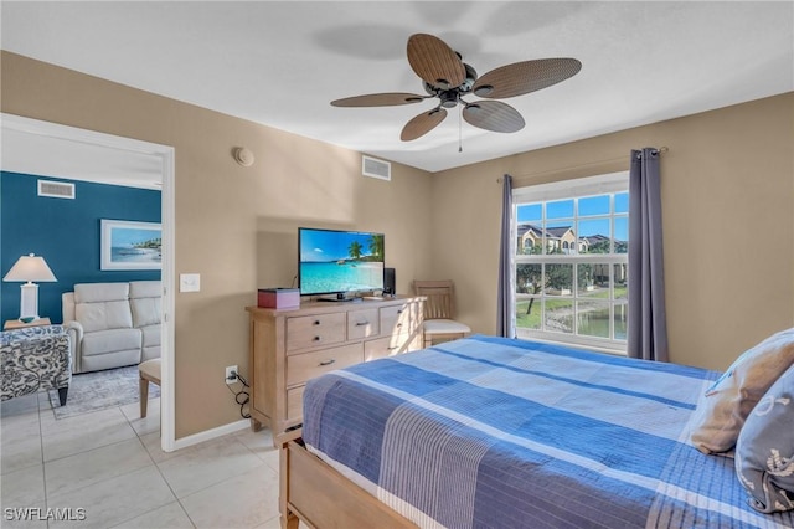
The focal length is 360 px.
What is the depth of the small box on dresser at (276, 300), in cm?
266.5
